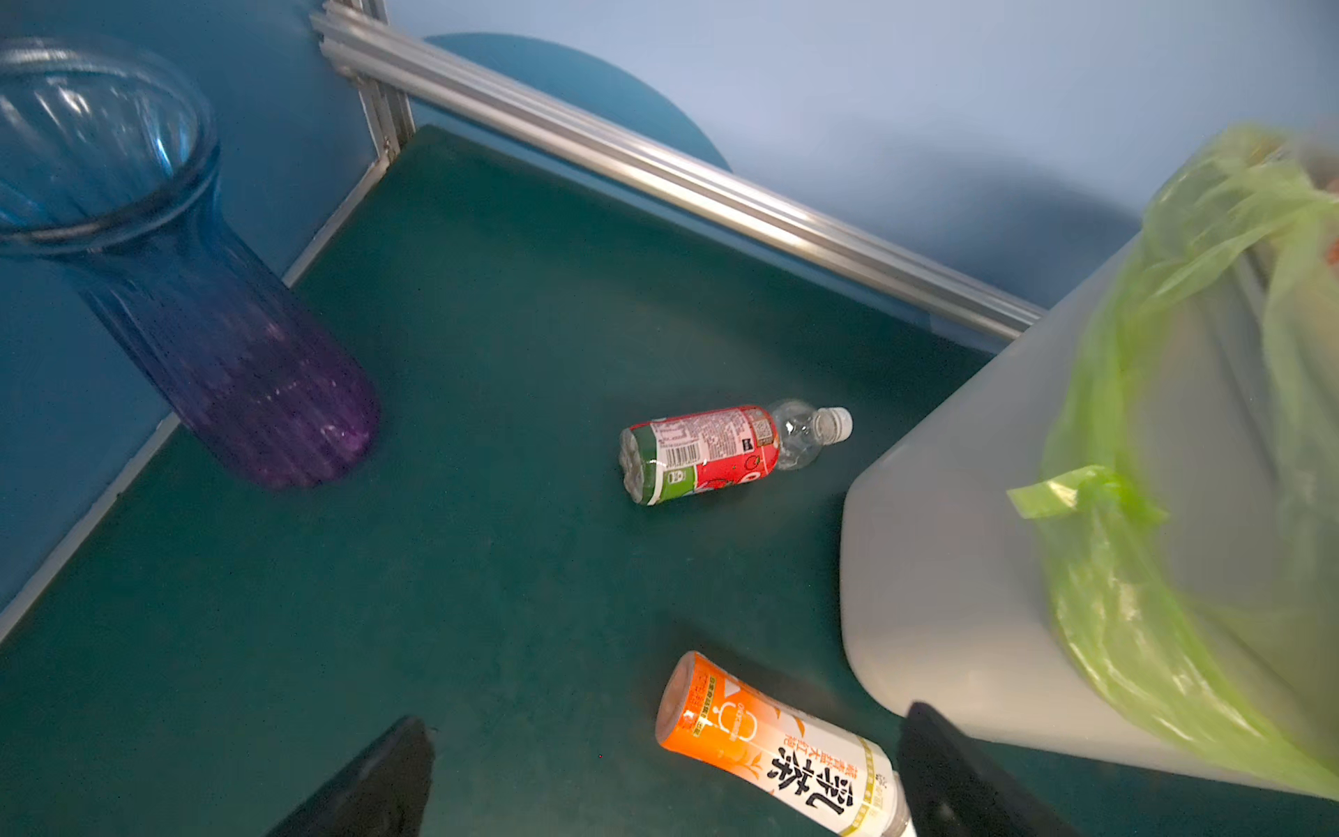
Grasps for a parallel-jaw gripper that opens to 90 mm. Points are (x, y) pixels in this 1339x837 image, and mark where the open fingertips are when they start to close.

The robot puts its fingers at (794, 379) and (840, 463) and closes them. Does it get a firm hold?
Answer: No

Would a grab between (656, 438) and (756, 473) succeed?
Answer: No

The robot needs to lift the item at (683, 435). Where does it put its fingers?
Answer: [[724, 400], [754, 504]]

